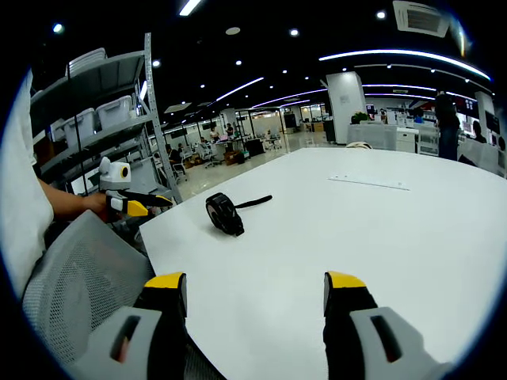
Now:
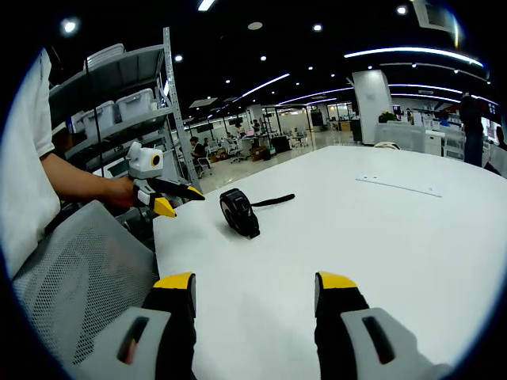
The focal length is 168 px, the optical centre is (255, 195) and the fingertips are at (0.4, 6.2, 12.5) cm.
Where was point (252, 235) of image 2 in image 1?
[238, 233]
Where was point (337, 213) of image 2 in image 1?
[313, 210]
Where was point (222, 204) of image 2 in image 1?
[208, 207]
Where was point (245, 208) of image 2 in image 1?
[230, 210]
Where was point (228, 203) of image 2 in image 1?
[215, 206]
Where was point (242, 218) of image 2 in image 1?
[228, 219]
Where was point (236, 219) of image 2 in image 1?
[222, 220]
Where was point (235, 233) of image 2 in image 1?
[222, 233]
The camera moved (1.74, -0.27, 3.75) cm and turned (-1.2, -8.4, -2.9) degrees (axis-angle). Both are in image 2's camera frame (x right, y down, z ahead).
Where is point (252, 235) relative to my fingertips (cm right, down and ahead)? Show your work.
Match in image 1: (238, 233)
Lens distortion: small
Corrected for the turn = (238, 233) rotated by (1.2, 8.4, 2.9) degrees = (261, 229)
Shift in x = 261 − 252 = 9 px, too small to triangulate
Depth ≈ 32.2 cm
Right of the camera = (x − centre x) × depth ÷ focal length = (252 − 255) × 32.2 ÷ 168 = -0.6 cm
Down from the camera = (y − centre y) × depth ÷ focal length = (235 − 195) × 32.2 ÷ 168 = 7.7 cm
From the fingertips = (right, down, depth) − fingertips = (-0.6, 7.7, 32.2) − (0.4, 6.2, 12.5) = (-1.0, 1.5, 19.7) cm
Would closing now pinch that exact spot? no
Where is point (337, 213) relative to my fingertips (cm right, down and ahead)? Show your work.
Match in image 1: (313, 210)
Lens distortion: small
Corrected for the turn = (313, 210) rotated by (1.2, 8.4, 2.9) degrees = (341, 211)
Shift in x = 341 − 337 = 4 px, too small to triangulate
Depth ≈ 33.0 cm
Right of the camera ≈ 17.7 cm
Down from the camera ≈ 3.7 cm
From the fingertips = (right, down, depth) − fingertips = (17.7, 3.7, 33.0) − (0.4, 6.2, 12.5) = (17.3, -2.5, 20.5) cm
Would closing now pinch that exact spot? no
